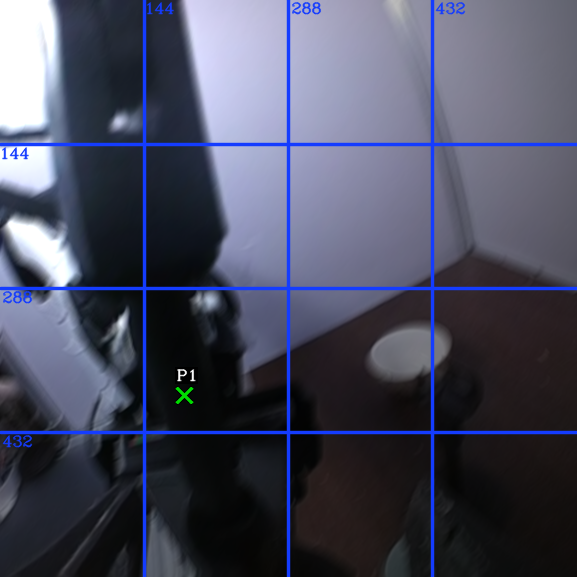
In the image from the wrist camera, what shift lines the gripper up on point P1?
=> Aligning the claw with point P1 in the gripper's frame takes 0.6 inches to the left and 1.8 inches up.
